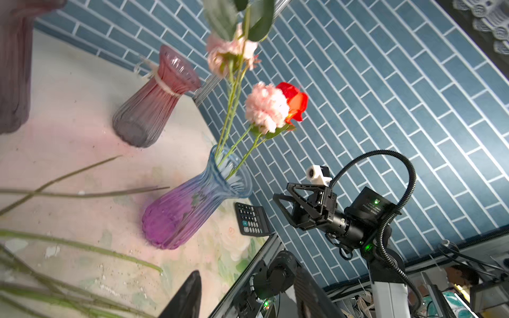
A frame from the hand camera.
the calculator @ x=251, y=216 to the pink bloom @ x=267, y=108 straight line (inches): 18.6
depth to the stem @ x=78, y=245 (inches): 10.8
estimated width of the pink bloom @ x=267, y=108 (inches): 2.8
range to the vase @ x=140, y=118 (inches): 16.1
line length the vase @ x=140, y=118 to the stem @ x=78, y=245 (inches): 10.2
